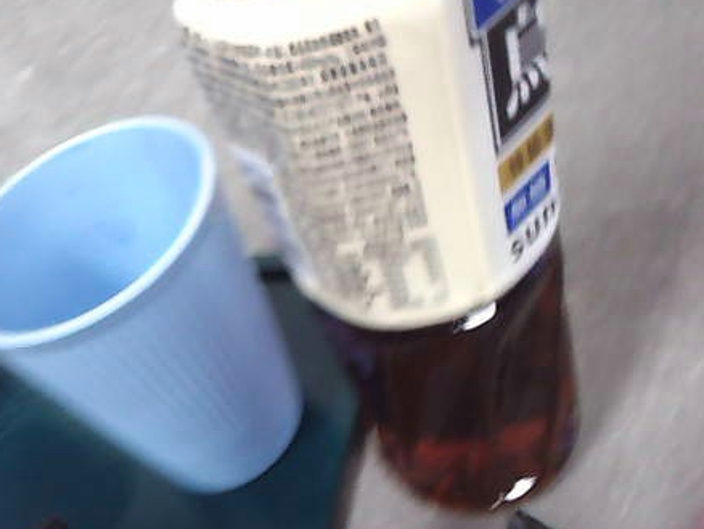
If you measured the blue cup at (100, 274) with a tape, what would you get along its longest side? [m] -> 0.114 metres
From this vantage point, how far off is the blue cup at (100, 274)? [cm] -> 25.3 centimetres
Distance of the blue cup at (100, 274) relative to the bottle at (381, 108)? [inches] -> 6.3 inches
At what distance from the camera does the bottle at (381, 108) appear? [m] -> 0.114 metres
